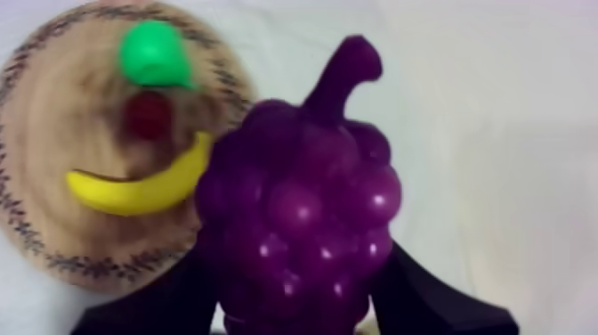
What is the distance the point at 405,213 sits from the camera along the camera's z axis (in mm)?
457

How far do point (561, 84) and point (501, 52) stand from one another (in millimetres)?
90

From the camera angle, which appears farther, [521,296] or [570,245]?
[521,296]

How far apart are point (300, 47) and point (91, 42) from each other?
0.806ft

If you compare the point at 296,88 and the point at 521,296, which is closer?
the point at 296,88

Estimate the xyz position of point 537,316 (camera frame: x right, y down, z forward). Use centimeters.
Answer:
(38.5, 24.9, 45.2)

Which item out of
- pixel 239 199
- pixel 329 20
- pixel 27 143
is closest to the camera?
pixel 239 199

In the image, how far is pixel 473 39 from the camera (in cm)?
39.8

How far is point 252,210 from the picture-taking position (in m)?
0.095

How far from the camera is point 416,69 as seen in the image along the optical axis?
48.0 centimetres

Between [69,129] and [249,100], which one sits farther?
[249,100]

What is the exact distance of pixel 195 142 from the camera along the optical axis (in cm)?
32.7

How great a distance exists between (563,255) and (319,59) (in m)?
0.439

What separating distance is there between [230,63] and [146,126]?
11.9cm

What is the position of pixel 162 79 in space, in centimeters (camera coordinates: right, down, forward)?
(-13.8, -8.4, 30.0)

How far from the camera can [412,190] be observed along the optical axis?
1.528ft

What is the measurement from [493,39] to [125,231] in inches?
18.82

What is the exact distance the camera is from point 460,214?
51.0 centimetres

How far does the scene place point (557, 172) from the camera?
36.6 centimetres

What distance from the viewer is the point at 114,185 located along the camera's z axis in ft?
0.899

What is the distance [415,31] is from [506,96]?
0.162m

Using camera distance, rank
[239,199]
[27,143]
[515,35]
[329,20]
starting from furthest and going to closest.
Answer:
[329,20]
[515,35]
[27,143]
[239,199]

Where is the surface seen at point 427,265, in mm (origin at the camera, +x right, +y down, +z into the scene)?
(174, 140, 471)
